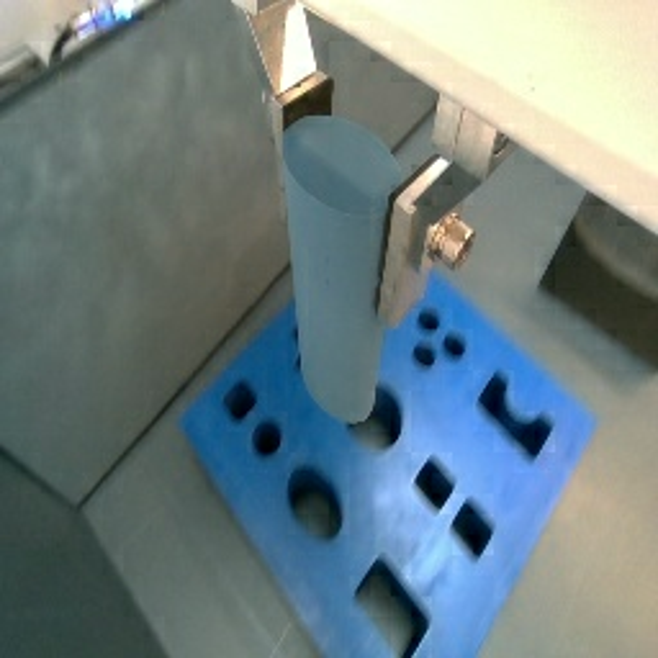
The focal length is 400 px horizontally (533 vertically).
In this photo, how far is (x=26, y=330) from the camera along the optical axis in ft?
0.999

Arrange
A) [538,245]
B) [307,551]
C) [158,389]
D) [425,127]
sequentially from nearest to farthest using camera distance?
1. [307,551]
2. [158,389]
3. [538,245]
4. [425,127]

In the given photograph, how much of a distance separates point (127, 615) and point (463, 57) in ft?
1.089

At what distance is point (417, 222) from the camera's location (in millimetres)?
106

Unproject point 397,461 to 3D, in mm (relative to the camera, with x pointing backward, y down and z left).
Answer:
(-292, 71, -55)

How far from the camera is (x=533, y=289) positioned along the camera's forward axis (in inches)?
16.28

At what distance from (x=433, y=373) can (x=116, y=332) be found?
26.4cm

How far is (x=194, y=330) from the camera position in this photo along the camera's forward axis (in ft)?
1.234

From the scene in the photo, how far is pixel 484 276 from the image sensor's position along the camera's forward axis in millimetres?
422

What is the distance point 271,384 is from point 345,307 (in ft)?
0.632

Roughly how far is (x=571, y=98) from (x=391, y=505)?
9.69 inches

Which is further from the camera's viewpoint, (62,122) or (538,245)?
(538,245)

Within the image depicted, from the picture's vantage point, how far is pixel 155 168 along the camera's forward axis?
34.9cm

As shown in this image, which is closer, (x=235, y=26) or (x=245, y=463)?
(x=245, y=463)

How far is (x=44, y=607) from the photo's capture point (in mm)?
234

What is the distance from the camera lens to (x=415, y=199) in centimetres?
10.5

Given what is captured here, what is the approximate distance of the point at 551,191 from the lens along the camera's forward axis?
471 mm

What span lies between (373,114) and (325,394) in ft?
1.214

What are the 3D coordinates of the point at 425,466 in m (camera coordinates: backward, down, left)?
(-0.297, 0.075, -0.077)

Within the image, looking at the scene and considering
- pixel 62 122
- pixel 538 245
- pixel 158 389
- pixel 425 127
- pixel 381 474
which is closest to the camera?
pixel 381 474

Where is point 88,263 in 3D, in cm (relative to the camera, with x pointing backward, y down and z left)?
(-32.5, -4.2, 18.9)

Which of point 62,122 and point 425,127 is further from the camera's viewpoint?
point 425,127

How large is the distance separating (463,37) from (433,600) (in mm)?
252
